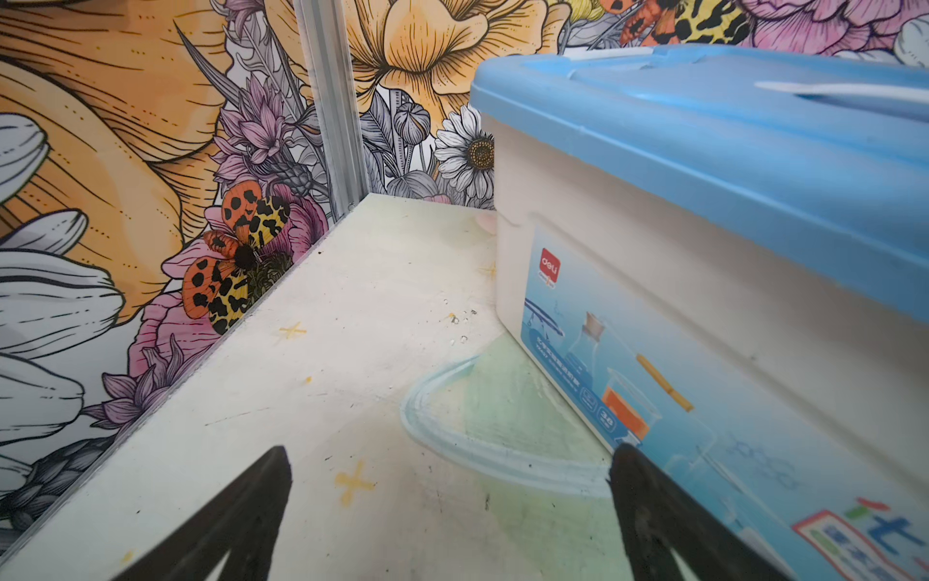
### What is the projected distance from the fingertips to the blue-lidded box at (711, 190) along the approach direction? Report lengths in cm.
2.3 cm

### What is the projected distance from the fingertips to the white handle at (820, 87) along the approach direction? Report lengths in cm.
9.8 cm

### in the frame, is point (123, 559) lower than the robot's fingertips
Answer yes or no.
yes

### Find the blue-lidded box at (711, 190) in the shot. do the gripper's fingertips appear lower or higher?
lower

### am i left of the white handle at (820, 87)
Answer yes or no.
yes

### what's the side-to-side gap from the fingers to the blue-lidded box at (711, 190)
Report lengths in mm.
67 mm to the right

